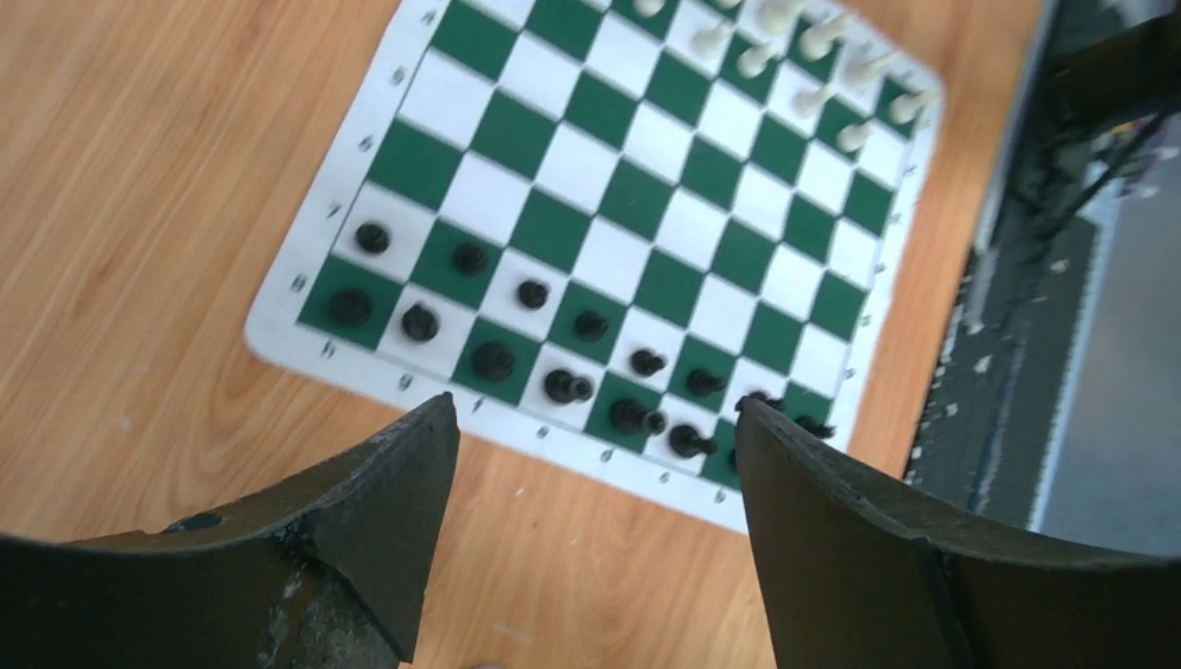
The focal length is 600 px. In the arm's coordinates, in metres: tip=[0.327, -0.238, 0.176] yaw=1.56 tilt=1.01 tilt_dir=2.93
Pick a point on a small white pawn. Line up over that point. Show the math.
Small white pawn: at (818, 38)
Spot straight below the gripper: (498, 401)
Gap right in the image ≈ 0.194 m
Gap up in the image ≈ 0.229 m
Image right, in the arm's axes = (cos(yaw), sin(yaw)) = (cos(1.56), sin(1.56)) = (0.011, 1.000)
Image up, in the arm's axes = (-sin(yaw), cos(yaw)) = (-1.000, 0.011)
Move = gap right × image right + gap up × image up = 0.194 × (0.011, 1.000) + 0.229 × (-1.000, 0.011) = (-0.227, 0.197) m
Target = tip + move = (0.327, -0.238) + (-0.227, 0.197) = (0.100, -0.041) m
Length of the move = √((-0.227)² + 0.197²) = 0.301 m
Lined up already (within 0.02 m)? 0.301 ≥ 0.02, so no
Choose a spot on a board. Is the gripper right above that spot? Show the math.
Board: at (571, 156)
Spot straight below the gripper: (498, 401)
Gap right in the image ≈ 0.036 m
Gap up in the image ≈ 0.131 m
Image right, in the arm's axes = (cos(yaw), sin(yaw)) = (cos(1.56), sin(1.56)) = (0.011, 1.000)
Image up, in the arm's axes = (-sin(yaw), cos(yaw)) = (-1.000, 0.011)
Move = gap right × image right + gap up × image up = 0.036 × (0.011, 1.000) + 0.131 × (-1.000, 0.011) = (-0.131, 0.037) m
Target = tip + move = (0.327, -0.238) + (-0.131, 0.037) = (0.196, -0.201) m
Length of the move = √((-0.131)² + 0.037²) = 0.136 m
Lined up (within 0.02 m)? 0.136 ≥ 0.02, so no
